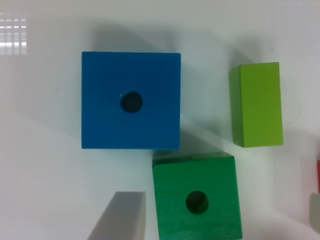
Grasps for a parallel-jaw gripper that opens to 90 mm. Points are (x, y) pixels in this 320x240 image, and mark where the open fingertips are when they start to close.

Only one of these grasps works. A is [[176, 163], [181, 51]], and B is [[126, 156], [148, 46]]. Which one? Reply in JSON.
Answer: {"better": "B", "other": "blocked"}

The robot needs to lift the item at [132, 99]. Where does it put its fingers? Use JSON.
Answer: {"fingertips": [[74, 101], [190, 102]]}

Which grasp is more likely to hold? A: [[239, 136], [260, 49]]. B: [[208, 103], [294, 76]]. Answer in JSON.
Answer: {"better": "B", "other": "finger_hits_object"}

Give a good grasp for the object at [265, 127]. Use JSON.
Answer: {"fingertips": [[218, 107], [284, 103]]}

